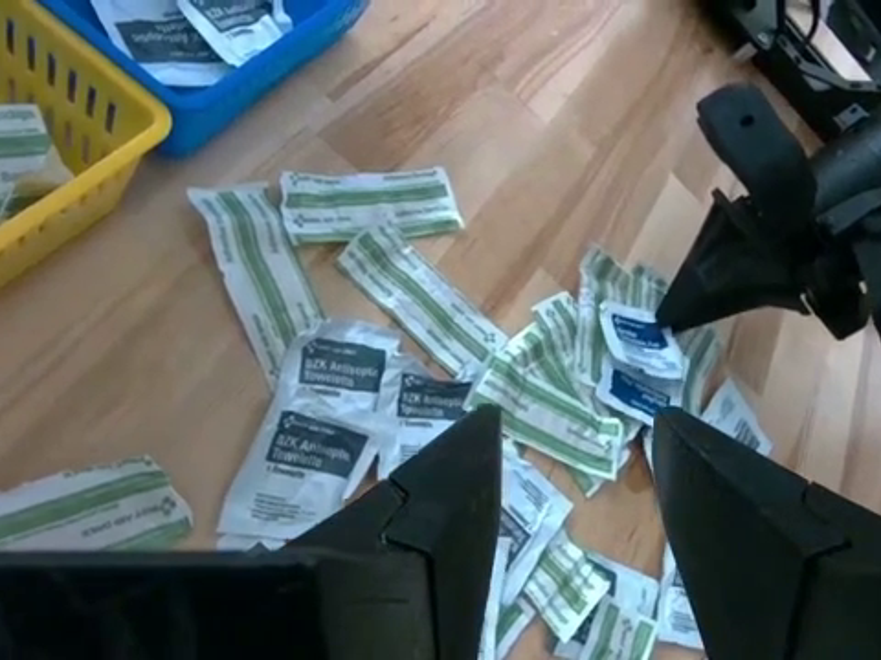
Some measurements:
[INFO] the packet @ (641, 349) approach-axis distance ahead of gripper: 0.217m
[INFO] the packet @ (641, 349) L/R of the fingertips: right
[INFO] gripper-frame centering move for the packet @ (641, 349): 0.055m right and 0.067m down
